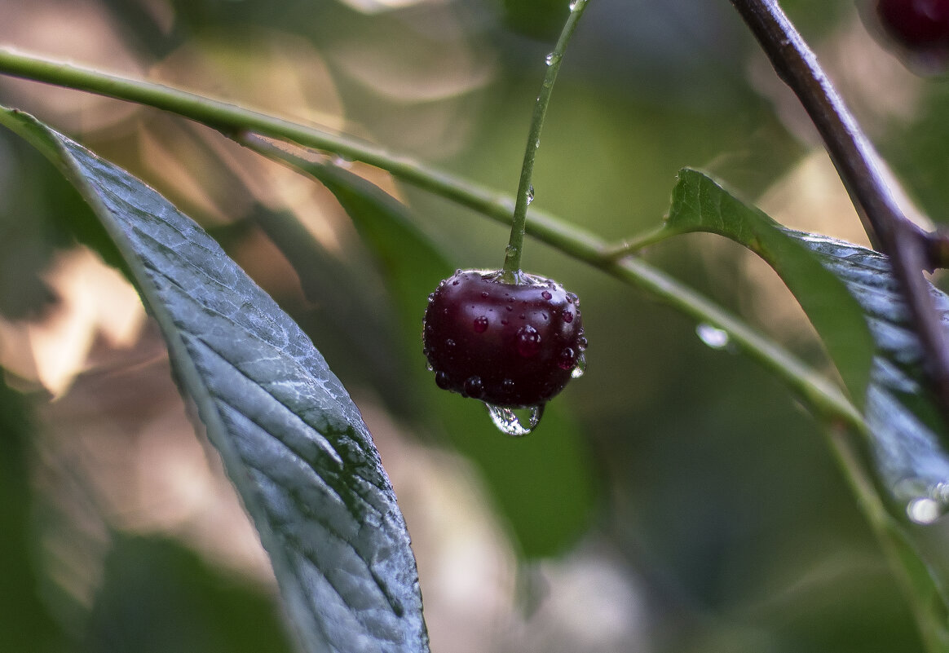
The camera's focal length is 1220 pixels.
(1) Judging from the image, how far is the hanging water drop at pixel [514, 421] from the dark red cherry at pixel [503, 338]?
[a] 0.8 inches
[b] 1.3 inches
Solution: a
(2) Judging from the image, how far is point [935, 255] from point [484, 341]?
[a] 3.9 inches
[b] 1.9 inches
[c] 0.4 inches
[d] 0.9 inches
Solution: b
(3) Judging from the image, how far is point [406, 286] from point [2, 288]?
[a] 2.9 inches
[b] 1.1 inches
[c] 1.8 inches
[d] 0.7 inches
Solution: a
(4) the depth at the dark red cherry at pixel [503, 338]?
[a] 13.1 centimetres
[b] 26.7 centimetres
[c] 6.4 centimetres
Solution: a
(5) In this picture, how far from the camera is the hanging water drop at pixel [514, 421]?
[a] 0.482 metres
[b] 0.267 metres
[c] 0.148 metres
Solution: c
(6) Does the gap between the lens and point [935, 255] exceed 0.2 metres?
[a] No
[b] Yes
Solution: a
